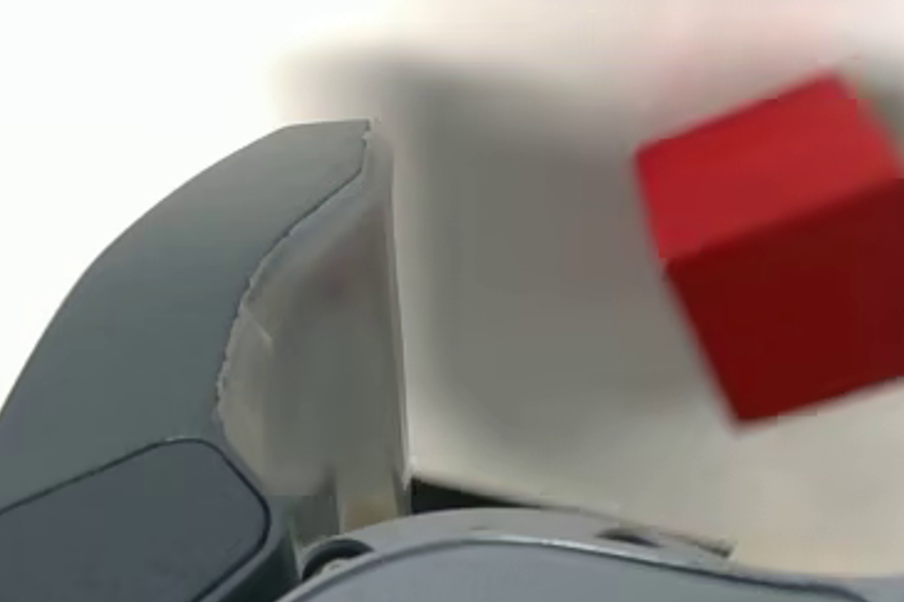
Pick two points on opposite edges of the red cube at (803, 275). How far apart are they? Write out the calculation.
True size ≈ 5.3 cm
Edges: (747, 105), (843, 394)
Size in pixels = √((843 − 747)² + (394 − 105)²) = 305 px
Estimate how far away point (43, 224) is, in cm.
21.2
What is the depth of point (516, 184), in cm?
19.4
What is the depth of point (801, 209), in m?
0.15
